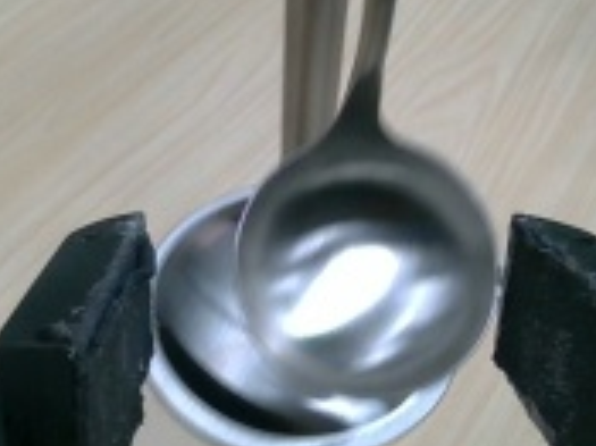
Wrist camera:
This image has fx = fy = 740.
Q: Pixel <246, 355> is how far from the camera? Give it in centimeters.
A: Roughly 31.9 cm.
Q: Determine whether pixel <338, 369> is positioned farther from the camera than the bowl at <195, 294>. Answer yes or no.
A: No.
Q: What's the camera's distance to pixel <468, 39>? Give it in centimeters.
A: Roughly 47.7 cm.
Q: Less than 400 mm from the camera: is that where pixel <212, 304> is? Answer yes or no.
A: Yes.
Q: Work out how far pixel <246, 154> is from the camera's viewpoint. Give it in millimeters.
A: Roughly 405 mm.
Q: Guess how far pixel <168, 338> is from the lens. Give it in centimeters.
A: Roughly 32.3 cm.
